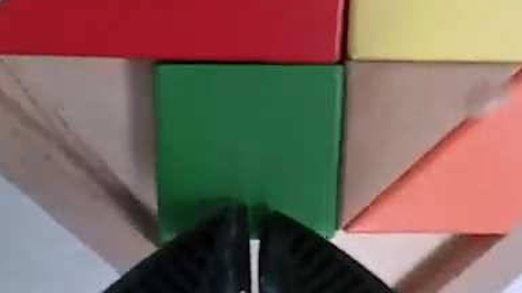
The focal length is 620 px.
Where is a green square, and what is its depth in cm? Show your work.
Location: (247, 134)
Edge pixels: (157, 152), (340, 152)
Size in pixels = 340 - 157 = 183 px
Physical size ≈ 3.8 cm
Depth = focal length * physical size / size in pixels = 620 * 3.8 / 183 = 12.9 cm
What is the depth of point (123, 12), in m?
0.120
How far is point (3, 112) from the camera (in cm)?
12.8
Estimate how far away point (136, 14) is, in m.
0.120
